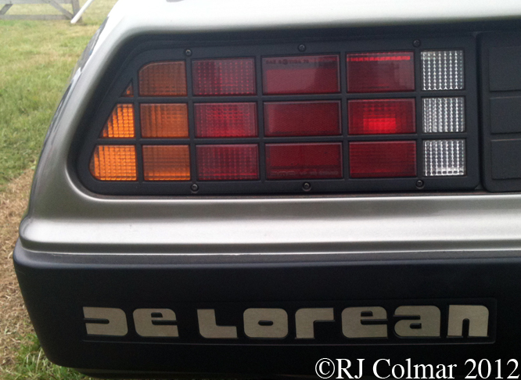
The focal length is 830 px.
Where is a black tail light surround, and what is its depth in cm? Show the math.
Location: (287, 117)
Opposite edges: (84, 133), (475, 111)
Span in pixels = √((475 - 84)² + (133 - 111)²) = 392 px
Real span ≈ 53.4 cm
Depth = focal length × real span / span in pixels = 830 × 53.4 / 392 = 113.1 cm
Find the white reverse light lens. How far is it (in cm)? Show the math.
Location: (442, 69)
Opposite edges: (422, 72), (462, 67)
Span in pixels = √((462 - 422)² + (72 - 67)²) = 40 px
Real span ≈ 5.4 cm
Depth = focal length × real span / span in pixels = 830 × 5.4 / 40 = 112.0 cm
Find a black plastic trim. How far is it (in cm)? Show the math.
Location: (260, 139)
Opposite edges: (85, 133), (476, 114)
Span in pixels = √((476 - 85)² + (133 - 114)²) = 391 px
Real span ≈ 53.6 cm
Depth = focal length × real span / span in pixels = 830 × 53.6 / 391 = 113.8 cm
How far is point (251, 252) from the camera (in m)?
1.11
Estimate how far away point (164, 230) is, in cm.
113.3
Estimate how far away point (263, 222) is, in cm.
113.4
